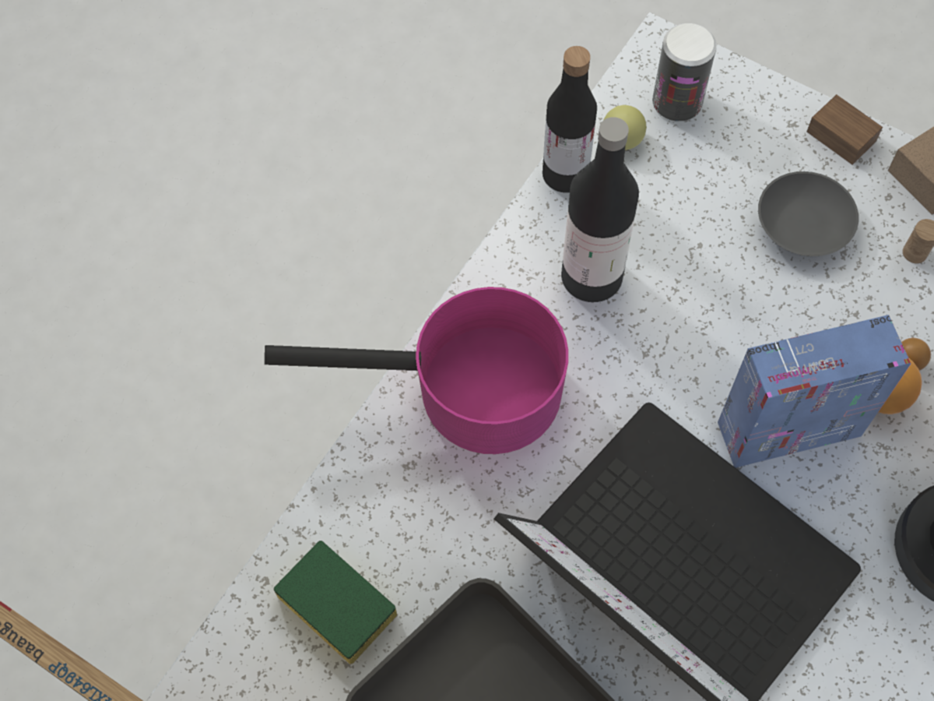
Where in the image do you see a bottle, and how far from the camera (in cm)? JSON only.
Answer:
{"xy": [569, 122], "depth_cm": 151.0}

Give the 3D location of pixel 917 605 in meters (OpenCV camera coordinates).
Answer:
(0.488, 0.276, 1.398)

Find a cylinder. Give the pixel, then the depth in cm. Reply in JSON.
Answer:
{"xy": [920, 241], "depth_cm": 154.6}

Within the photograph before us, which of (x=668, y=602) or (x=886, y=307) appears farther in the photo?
(x=886, y=307)

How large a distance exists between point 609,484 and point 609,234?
0.280 metres

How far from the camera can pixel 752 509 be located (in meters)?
1.437

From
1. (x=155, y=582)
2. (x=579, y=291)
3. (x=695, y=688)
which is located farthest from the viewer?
(x=155, y=582)

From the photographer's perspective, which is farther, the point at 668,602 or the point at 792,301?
the point at 792,301

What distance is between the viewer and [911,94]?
2828 mm

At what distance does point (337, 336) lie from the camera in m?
2.584

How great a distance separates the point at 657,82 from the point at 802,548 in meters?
0.619

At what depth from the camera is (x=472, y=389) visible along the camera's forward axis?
1.514m

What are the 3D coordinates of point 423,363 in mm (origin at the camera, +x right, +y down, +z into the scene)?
(-51, 15, 1486)

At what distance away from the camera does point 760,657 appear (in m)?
1.364

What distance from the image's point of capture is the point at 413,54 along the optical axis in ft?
9.499

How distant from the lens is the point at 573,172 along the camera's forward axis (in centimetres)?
159.9

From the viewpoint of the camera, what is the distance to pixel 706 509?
143.7cm

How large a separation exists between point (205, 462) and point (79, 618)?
0.363 metres

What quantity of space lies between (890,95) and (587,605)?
72.20 inches
